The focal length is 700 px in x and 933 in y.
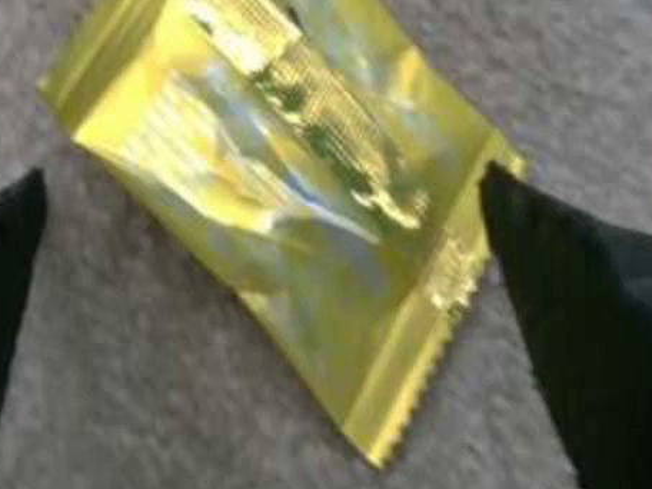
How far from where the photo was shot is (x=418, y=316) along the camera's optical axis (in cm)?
12.9

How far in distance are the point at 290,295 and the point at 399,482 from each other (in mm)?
31

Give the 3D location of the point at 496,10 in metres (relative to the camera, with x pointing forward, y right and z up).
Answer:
(0.137, 0.031, 0.033)

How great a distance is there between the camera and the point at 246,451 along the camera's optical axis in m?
0.12

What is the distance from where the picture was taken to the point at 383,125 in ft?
0.42

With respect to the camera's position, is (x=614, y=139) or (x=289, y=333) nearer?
(x=289, y=333)

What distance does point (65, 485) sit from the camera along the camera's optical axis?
0.353 ft

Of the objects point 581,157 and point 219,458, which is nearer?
point 219,458

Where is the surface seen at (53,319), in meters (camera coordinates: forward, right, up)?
(0.110, -0.045, -0.009)

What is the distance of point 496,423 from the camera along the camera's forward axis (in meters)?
0.13

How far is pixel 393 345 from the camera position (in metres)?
0.13

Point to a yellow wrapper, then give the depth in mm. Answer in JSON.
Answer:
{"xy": [278, 175], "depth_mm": 119}

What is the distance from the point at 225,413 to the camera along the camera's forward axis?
0.380 ft

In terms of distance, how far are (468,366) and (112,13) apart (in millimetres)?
78

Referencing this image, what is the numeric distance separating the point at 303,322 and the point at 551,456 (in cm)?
4.9

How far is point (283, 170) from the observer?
0.12m

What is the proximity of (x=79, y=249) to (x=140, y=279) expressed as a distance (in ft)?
0.04
